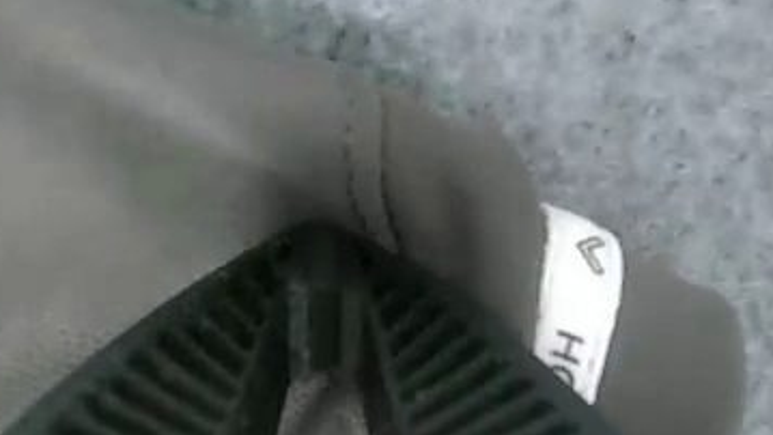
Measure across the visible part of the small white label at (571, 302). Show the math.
True span: about 1.1 cm
Opposite edges: (539, 301), (618, 305)
Apparent span = sqrt((618 - 539)^2 + (305 - 301)^2) = 79 px
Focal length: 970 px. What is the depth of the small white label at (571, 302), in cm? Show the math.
Distance from the camera = focal length * true span / apparent span = 970 * 1.1 / 79 = 13.5 cm
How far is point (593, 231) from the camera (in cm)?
12.7
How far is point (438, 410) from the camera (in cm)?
9.6
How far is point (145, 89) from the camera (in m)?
0.12
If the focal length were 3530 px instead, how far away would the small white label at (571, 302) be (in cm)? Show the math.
Distance from the camera = focal length * true span / apparent span = 3530 * 1.1 / 79 = 49.2 cm
